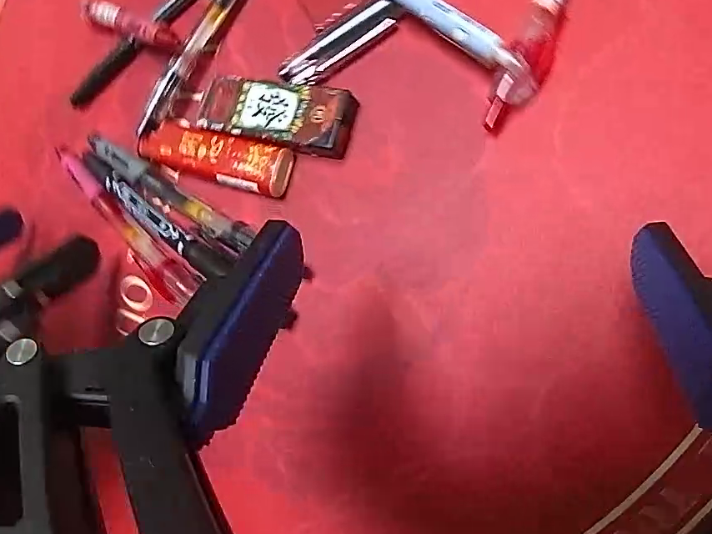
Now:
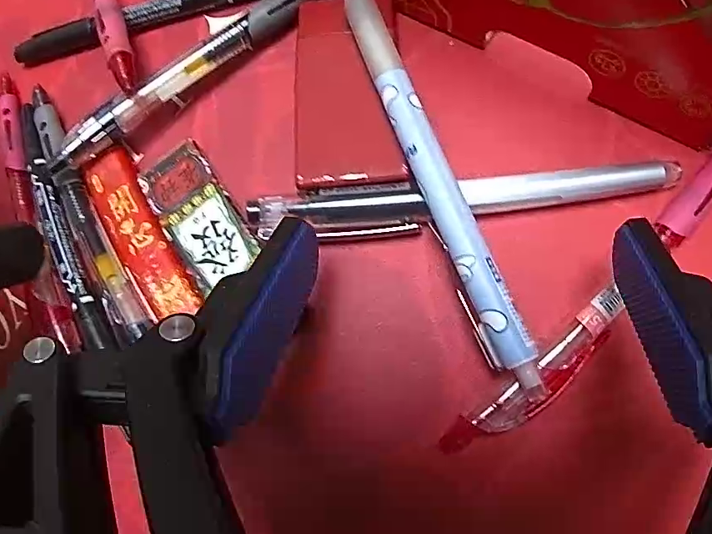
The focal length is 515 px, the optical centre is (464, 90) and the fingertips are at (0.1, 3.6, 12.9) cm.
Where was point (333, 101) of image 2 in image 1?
out of view
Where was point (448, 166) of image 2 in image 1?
out of view
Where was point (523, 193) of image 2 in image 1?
out of view
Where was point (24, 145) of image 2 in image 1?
[96, 175]
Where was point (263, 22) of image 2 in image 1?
out of view
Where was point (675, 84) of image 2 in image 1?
out of view
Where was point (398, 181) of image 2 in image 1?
out of view
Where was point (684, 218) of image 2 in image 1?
out of view
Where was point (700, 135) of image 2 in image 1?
out of view
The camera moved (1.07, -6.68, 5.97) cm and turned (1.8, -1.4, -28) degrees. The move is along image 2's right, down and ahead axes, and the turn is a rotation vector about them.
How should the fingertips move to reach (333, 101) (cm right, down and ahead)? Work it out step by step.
Same point in image 1: out of view, so can't triangulate
Depth ≈ 15.2 cm
Right of the camera = (x − centre x) × depth ÷ focal length = (333 − 464) × 15.2 ÷ 515 = -3.9 cm
Down from the camera = (y − centre y) × depth ÷ focal length = (101 − 90) × 15.2 ÷ 515 = 0.3 cm
From the fingertips = (right, down, depth) − fingertips = (-3.9, 0.3, 15.2) − (0.1, 3.6, 12.9) = (-4.0, -3.3, 2.3) cm
Between the fingers? no
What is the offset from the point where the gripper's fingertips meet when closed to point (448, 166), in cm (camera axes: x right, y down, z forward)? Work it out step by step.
Same point in image 1: out of view, so can't triangulate
Depth ≈ 14.0 cm
Right of the camera = (x − centre x) × depth ÷ focal length = (448 − 464) × 14.0 ÷ 515 = -0.4 cm
Down from the camera = (y − centre y) × depth ÷ focal length = (166 − 90) × 14.0 ÷ 515 = 2.1 cm
From the fingertips = (right, down, depth) − fingertips = (-0.4, 2.1, 14.0) − (0.1, 3.6, 12.9) = (-0.5, -1.5, 1.1) cm
Between the fingers? maybe
